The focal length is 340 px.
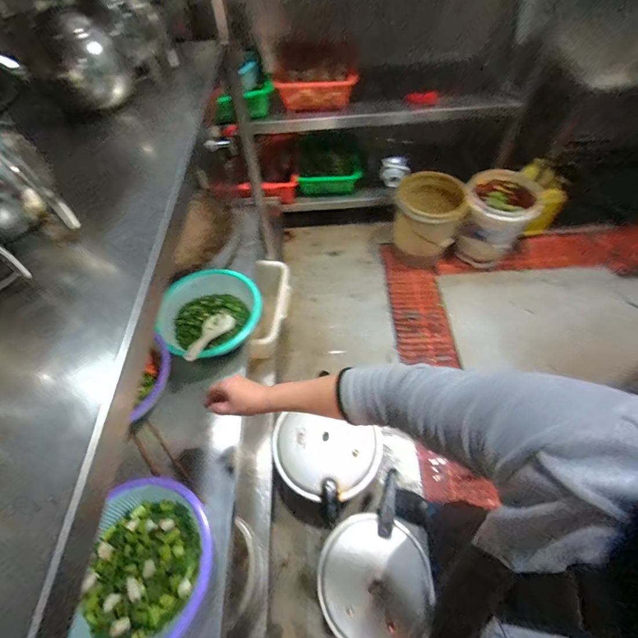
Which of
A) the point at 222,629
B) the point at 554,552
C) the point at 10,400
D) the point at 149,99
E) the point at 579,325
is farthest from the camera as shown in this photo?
the point at 579,325

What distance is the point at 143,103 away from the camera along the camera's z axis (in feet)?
2.180

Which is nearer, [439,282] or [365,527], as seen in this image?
[365,527]

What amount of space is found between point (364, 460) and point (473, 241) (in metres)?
1.171

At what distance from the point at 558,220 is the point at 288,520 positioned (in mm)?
1862

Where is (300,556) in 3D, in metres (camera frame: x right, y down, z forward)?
(-0.061, 0.770, 1.116)

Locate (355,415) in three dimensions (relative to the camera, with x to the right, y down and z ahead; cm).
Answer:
(4.8, 12.5, 44.5)

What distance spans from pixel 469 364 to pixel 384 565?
3.055 feet

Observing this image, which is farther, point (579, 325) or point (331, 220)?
point (331, 220)

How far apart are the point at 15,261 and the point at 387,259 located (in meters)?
1.687

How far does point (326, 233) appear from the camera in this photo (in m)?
1.938

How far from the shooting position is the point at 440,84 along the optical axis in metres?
1.236

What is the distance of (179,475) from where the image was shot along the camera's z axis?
2.266ft

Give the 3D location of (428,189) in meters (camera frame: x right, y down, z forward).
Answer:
(0.552, -0.654, 1.729)

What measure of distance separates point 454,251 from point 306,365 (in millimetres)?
917

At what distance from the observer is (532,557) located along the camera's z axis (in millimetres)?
215

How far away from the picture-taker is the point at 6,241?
40.0cm

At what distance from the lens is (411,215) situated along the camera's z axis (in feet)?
4.895

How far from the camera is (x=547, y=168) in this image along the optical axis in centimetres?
157.1

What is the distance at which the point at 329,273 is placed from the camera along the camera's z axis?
5.757ft

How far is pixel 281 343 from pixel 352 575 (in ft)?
2.852

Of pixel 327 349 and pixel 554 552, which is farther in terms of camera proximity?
pixel 327 349

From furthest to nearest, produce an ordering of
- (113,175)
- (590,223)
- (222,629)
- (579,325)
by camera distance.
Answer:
(590,223) > (579,325) > (113,175) > (222,629)
